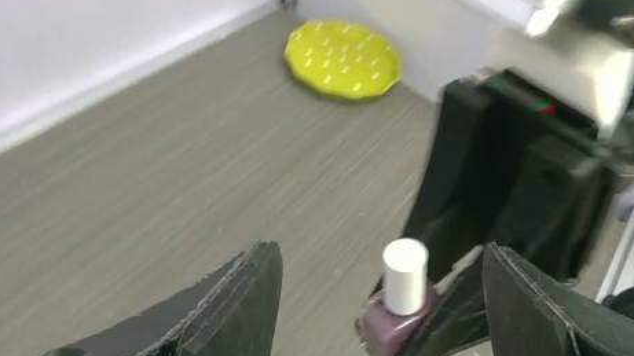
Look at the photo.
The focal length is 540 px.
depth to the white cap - 8 inches
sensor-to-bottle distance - 9 inches
